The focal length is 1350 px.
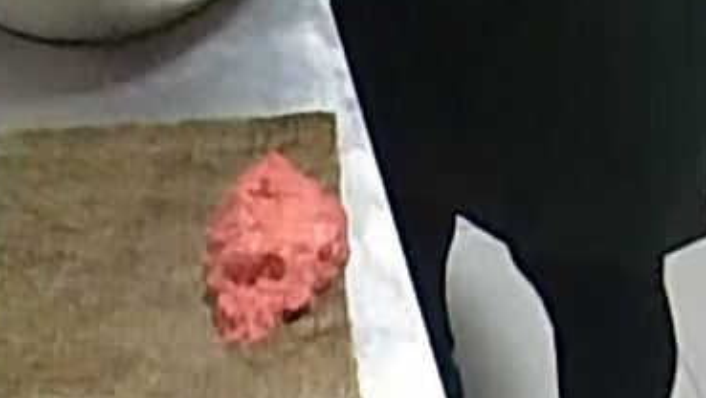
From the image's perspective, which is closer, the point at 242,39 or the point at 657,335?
the point at 242,39

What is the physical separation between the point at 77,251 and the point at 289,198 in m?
0.113

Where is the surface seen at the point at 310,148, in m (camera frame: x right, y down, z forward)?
(-0.023, -0.027, 0.724)

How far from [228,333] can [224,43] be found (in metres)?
0.215

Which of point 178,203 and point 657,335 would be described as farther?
point 657,335

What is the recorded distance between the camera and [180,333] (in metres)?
0.634

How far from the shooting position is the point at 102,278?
660 mm

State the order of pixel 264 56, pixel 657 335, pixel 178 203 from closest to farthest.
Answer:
pixel 178 203
pixel 264 56
pixel 657 335

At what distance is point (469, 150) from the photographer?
1116 millimetres

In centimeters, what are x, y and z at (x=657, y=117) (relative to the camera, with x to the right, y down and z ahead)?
(22.7, -6.1, 104.8)

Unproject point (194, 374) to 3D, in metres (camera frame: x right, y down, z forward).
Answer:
(-0.073, 0.081, 0.617)

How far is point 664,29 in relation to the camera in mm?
1000

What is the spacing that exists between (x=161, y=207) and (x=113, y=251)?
37 mm

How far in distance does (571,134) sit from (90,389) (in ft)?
1.852

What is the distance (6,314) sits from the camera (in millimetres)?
642

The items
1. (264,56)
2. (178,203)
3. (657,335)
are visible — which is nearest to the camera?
(178,203)

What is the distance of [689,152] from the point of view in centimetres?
105.5

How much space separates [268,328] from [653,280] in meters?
0.570

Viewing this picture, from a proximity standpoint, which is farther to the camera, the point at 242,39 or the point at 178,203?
the point at 242,39

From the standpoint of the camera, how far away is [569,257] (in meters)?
1.116

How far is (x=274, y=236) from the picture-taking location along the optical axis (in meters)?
0.633

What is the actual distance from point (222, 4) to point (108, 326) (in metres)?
0.239

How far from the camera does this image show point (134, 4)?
0.764 metres
